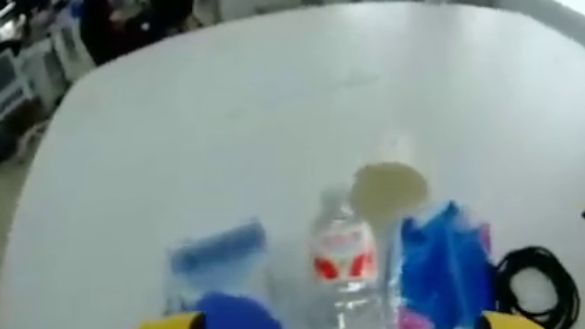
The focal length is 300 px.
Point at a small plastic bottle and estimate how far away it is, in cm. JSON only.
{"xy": [351, 325], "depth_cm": 22.8}
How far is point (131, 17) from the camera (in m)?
1.540
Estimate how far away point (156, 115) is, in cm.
43.9
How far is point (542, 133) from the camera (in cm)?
43.0
